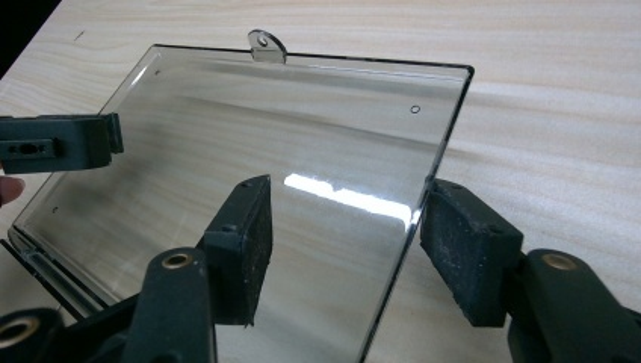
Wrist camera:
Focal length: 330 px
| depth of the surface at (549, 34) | 138 millimeters |
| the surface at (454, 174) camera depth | 130 millimeters |
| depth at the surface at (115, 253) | 188 millimeters |
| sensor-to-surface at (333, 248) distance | 138 millimeters |
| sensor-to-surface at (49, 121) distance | 144 millimeters |
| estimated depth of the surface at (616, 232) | 103 millimeters |
